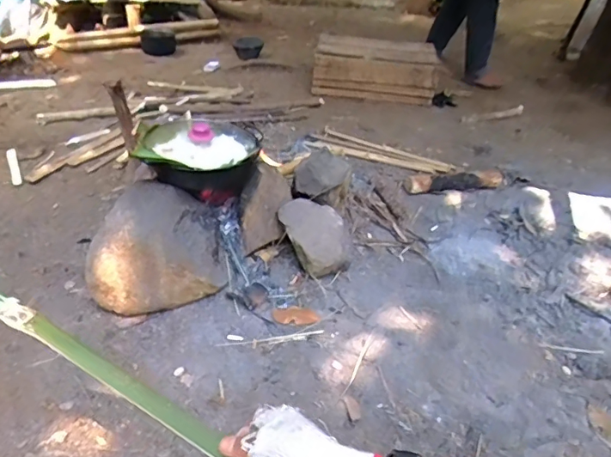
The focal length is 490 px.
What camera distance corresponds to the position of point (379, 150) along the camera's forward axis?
197.8 cm

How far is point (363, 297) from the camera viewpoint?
1.165 meters

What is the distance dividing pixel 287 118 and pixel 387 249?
104.7 cm

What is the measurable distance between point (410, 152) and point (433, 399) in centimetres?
123.4

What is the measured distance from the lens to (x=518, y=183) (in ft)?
5.796

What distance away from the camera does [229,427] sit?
0.857 metres

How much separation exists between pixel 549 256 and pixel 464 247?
244mm

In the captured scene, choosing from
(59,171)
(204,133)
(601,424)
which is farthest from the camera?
(59,171)

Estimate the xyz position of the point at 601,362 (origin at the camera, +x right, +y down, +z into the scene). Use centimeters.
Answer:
(64.7, 29.4, 105.9)

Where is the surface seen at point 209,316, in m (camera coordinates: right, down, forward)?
(-0.214, 0.196, 1.092)

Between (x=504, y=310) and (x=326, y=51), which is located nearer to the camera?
(x=504, y=310)

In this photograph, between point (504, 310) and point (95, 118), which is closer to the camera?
point (504, 310)

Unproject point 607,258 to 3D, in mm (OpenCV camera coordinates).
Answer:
(851, 86, 1367)

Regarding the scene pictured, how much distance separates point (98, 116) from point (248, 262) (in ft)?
4.159

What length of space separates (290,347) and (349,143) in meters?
1.186

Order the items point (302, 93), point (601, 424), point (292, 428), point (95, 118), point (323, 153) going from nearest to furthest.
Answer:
point (292, 428) → point (601, 424) → point (323, 153) → point (95, 118) → point (302, 93)

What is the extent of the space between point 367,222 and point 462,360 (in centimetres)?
53.2

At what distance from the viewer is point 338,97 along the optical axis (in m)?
2.485

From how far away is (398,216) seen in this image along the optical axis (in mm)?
1510

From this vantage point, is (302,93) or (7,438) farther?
(302,93)

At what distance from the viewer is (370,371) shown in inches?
38.88

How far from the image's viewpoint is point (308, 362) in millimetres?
1002

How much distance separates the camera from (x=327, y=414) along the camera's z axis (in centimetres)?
89.3
